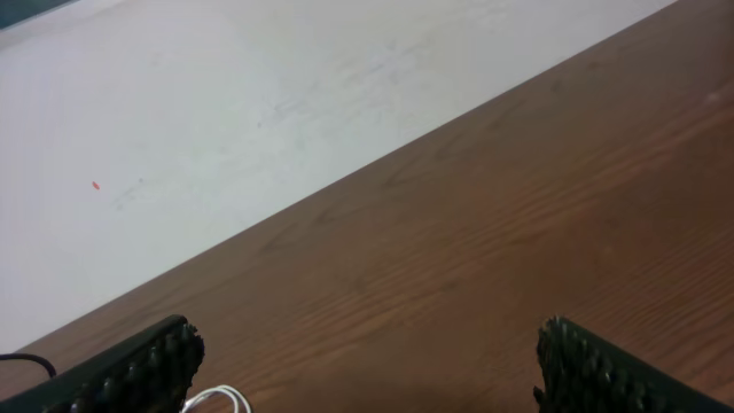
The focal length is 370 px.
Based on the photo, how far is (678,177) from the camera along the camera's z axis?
1.130 ft

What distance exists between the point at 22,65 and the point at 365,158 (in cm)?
47.2

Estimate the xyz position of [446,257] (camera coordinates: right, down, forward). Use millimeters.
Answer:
(78, 51, 374)

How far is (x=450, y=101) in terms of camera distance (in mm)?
664

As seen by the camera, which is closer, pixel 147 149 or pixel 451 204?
pixel 451 204

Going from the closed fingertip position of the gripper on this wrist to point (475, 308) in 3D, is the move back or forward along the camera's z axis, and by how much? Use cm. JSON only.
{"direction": "forward", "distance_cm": 21.4}

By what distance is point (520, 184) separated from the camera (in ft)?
1.418

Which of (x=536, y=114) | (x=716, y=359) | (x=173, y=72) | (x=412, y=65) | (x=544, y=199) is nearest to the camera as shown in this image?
(x=716, y=359)

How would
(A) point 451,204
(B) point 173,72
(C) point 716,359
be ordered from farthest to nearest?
1. (B) point 173,72
2. (A) point 451,204
3. (C) point 716,359

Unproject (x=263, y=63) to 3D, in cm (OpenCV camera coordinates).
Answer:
(-15.4, -20.9, 54.2)

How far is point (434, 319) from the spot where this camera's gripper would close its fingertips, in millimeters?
237

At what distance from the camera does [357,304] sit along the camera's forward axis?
1.205 ft

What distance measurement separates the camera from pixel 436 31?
0.609 m

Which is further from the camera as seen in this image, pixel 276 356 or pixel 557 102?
pixel 557 102

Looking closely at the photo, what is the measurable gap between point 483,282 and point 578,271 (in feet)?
0.250

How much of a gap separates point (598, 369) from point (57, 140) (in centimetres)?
63.4

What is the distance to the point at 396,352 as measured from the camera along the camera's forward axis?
30.3 centimetres

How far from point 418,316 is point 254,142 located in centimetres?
38.6

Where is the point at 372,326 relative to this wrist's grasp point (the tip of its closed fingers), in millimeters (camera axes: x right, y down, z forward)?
(4, 74, 241)

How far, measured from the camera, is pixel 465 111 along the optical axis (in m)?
0.681

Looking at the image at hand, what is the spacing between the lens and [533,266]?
322mm

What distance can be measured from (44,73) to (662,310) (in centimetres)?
68.7

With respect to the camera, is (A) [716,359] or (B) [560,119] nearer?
(A) [716,359]

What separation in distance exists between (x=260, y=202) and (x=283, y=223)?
0.212ft

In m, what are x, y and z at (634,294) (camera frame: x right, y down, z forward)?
(0.192, 0.063, 0.266)

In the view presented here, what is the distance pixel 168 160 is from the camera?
544mm

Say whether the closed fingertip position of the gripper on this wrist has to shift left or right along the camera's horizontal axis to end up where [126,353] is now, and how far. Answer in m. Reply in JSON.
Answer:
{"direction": "left", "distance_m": 0.047}
